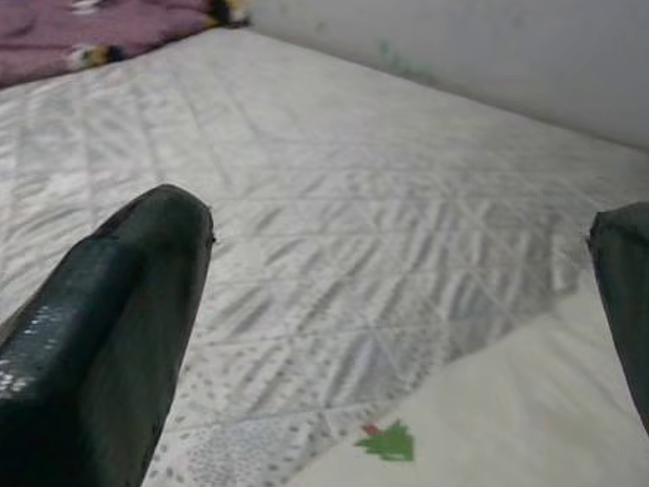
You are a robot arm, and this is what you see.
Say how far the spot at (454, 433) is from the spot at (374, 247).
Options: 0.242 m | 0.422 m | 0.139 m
0.422 m
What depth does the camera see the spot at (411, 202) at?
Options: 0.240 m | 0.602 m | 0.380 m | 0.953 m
0.953 m
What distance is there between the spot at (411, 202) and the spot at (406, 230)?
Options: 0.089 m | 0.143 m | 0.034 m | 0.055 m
0.089 m
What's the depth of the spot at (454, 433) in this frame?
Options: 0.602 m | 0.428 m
0.428 m
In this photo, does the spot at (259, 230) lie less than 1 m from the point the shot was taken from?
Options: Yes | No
Yes
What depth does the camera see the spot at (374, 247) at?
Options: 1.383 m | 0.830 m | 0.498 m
0.830 m
